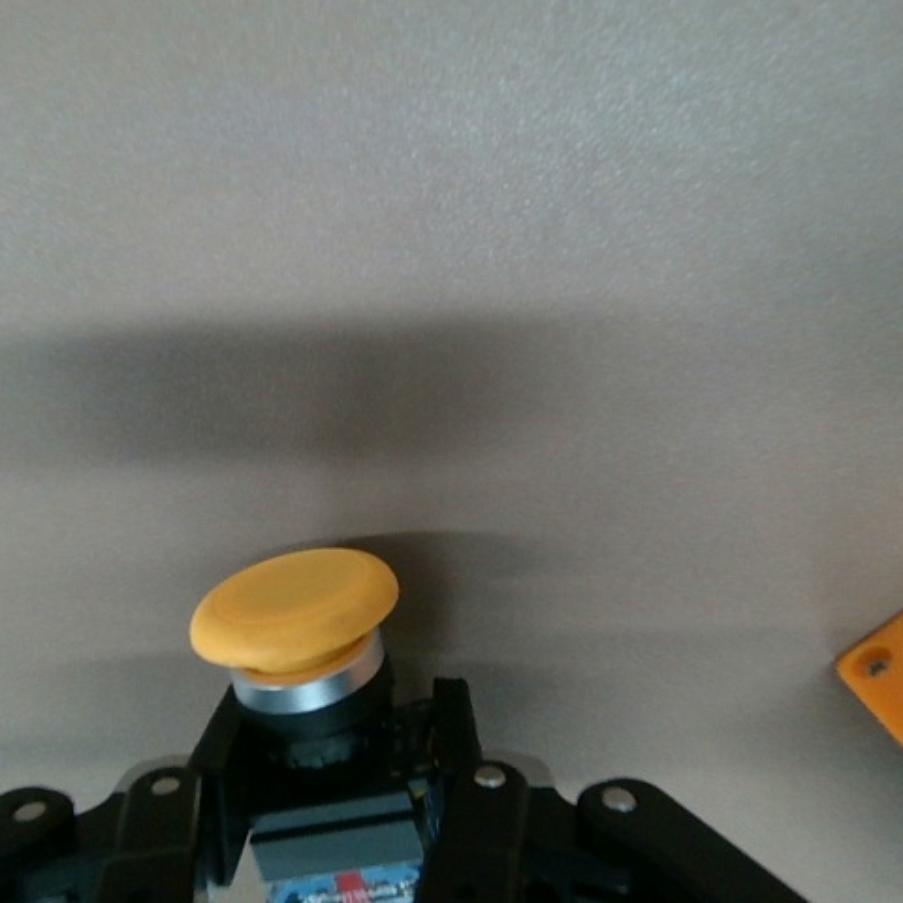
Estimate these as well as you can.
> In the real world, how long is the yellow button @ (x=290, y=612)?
Approx. 3.7 cm.
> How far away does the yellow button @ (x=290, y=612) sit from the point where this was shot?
Approx. 12.5 cm.
